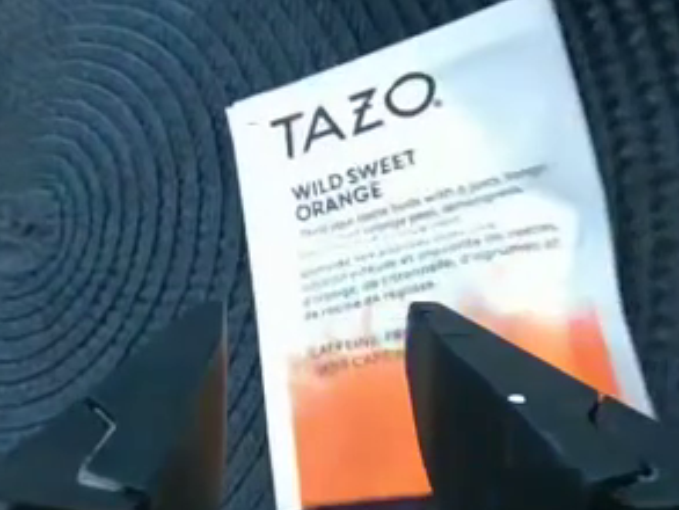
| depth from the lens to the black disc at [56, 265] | 17.2 cm |
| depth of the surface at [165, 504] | 6.3 cm |
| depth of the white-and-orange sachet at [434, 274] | 13.7 cm |
